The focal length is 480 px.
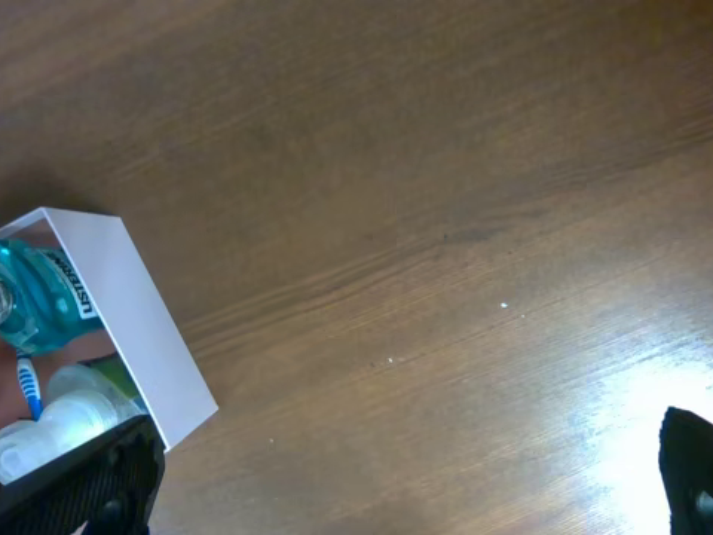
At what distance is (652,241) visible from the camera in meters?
0.394

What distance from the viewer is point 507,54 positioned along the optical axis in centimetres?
40.2

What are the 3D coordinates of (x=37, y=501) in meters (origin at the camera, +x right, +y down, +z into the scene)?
(-0.043, 0.032, 0.068)

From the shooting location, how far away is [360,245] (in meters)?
0.419

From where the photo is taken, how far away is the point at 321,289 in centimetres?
42.3

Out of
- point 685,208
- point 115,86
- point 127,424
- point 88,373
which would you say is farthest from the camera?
point 115,86

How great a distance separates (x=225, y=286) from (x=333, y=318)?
0.099 meters

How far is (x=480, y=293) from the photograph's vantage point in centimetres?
41.0

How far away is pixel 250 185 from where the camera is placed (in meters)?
0.427

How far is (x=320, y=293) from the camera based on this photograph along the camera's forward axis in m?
0.423

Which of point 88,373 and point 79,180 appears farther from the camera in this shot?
point 79,180

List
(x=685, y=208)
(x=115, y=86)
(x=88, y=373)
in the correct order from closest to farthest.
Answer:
(x=88, y=373) < (x=685, y=208) < (x=115, y=86)

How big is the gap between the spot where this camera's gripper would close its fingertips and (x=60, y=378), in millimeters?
323

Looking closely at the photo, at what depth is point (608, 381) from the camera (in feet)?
1.315

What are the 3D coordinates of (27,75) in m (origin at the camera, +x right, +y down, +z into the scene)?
(-0.289, -0.170, 0.444)

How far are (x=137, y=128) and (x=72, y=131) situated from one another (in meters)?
0.059

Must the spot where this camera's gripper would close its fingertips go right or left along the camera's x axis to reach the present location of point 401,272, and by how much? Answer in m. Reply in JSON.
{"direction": "right", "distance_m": 0.033}

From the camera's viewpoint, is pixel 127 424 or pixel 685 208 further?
pixel 685 208

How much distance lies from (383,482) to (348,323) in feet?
0.473

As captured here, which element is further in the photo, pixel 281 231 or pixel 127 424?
pixel 281 231

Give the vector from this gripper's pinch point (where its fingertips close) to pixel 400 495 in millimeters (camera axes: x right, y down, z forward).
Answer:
(32, 166, 327)

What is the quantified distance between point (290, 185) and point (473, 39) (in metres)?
0.201

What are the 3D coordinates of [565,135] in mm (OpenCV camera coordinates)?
(179, -113, 399)

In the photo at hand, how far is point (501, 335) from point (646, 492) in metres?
0.189

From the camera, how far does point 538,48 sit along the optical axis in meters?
0.399

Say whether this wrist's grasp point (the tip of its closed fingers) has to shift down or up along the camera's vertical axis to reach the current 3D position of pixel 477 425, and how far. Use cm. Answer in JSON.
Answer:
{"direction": "down", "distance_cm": 10.3}

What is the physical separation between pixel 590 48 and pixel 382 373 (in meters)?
0.332
